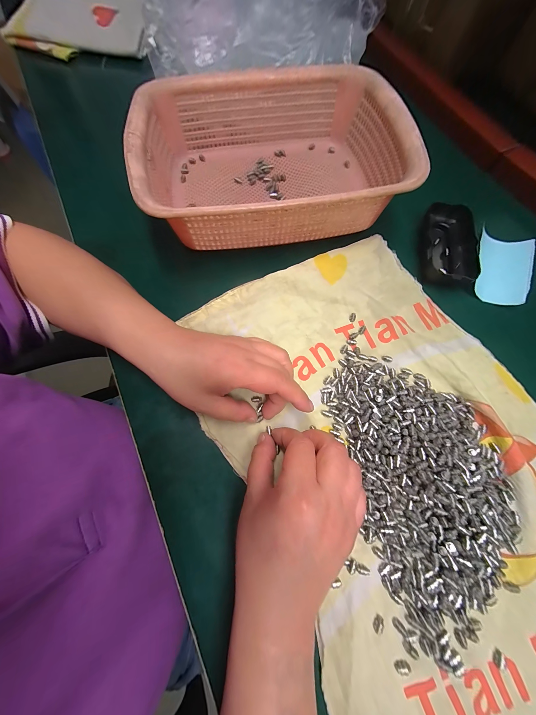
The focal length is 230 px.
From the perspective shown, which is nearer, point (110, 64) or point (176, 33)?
point (176, 33)

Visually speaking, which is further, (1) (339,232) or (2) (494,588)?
(1) (339,232)

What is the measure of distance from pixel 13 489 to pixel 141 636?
0.439ft

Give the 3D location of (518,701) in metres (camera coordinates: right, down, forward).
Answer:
(0.182, 0.251, 0.165)

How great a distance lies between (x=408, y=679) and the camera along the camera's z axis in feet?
0.54

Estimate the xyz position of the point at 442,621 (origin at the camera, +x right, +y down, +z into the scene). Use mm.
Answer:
(133, 202, 173)

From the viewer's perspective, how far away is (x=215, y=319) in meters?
0.25

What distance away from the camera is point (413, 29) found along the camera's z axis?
1.309ft

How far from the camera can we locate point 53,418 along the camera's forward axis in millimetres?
189

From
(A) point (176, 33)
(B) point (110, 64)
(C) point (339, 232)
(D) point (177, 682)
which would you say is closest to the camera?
(C) point (339, 232)

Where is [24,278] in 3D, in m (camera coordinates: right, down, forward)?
(-0.217, -0.070, 0.201)

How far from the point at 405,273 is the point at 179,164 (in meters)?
0.33

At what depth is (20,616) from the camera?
124mm

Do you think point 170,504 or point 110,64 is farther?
point 110,64

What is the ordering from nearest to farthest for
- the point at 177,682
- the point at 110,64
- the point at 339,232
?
the point at 339,232 < the point at 177,682 < the point at 110,64

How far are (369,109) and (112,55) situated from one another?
516 millimetres

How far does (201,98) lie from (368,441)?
1.446ft

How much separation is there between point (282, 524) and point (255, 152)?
17.54 inches

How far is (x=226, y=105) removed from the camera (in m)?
0.29

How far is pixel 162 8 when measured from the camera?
0.36 m

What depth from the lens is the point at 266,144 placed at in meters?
0.33

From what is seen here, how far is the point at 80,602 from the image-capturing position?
144 millimetres

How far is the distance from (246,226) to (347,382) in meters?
0.19
